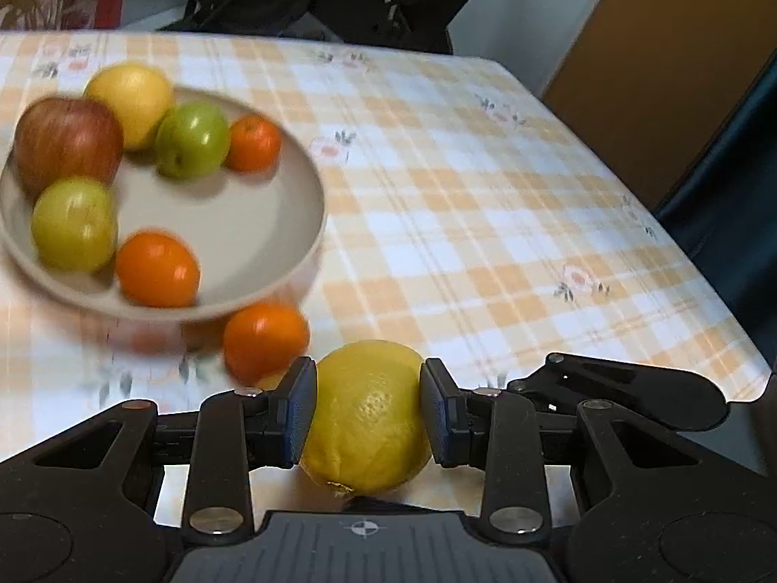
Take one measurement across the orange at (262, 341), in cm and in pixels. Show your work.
Real size ≈ 4.3 cm
Endpoints: (223, 357), (307, 324)
Size in the image = √((307 − 223)² + (357 − 324)²) = 90 px
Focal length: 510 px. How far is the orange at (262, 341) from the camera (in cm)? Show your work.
Depth = focal length × real size / size in the image = 510 × 4.3 / 90 = 24.4 cm
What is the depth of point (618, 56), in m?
0.771
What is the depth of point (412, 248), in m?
0.341
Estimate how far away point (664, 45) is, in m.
0.716
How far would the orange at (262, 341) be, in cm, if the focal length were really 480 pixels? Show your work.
Depth = focal length × real size / size in the image = 480 × 4.3 / 90 = 22.9 cm
